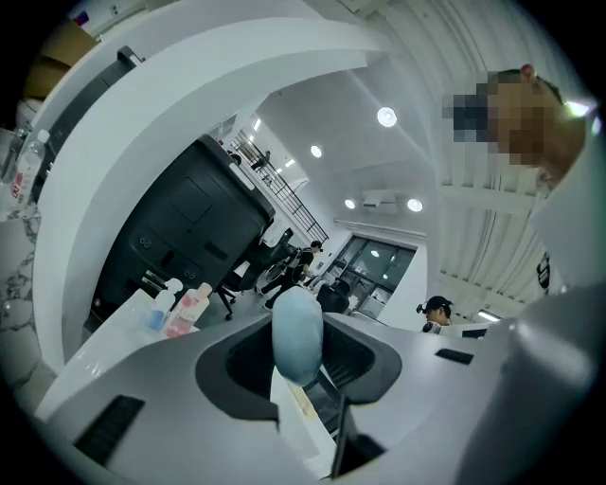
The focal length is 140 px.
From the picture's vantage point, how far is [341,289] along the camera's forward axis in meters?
1.570

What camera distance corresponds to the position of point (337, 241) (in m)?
7.503

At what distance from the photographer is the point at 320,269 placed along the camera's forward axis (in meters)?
6.916

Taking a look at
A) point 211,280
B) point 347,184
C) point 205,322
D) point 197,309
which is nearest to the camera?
point 197,309

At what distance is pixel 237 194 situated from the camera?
559 millimetres

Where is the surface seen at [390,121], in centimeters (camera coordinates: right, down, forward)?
(240.1, -323.8, 278.5)

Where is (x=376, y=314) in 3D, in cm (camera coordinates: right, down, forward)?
(258.2, 251.0, 427.3)

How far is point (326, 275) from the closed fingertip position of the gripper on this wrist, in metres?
7.065

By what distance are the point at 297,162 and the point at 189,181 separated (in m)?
6.898

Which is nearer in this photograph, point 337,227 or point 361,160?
point 361,160

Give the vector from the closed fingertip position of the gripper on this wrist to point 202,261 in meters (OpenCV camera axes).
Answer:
(-0.437, 0.033, 0.436)

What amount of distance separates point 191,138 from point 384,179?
5.792 metres

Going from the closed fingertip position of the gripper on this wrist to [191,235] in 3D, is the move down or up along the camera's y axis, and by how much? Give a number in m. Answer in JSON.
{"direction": "up", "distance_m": 0.080}

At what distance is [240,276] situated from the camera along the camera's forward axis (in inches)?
49.97

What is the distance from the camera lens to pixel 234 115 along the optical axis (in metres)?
1.448

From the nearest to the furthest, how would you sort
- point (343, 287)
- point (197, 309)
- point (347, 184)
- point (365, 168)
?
1. point (197, 309)
2. point (343, 287)
3. point (365, 168)
4. point (347, 184)

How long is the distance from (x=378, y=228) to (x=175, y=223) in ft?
23.314

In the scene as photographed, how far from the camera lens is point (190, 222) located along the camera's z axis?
481 millimetres

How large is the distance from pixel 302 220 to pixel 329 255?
2228 mm

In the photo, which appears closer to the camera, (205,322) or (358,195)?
(205,322)

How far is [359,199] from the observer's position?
613.3cm

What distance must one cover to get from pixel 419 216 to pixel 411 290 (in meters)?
2.817

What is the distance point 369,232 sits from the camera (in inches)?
255.33

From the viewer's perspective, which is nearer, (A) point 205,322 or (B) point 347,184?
(A) point 205,322

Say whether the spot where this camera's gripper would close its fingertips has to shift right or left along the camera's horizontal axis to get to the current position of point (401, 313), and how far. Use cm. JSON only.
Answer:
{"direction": "right", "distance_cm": 302.0}

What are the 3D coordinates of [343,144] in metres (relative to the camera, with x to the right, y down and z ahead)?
(1.530, -3.555, 4.504)

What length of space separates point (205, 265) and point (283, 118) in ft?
21.538
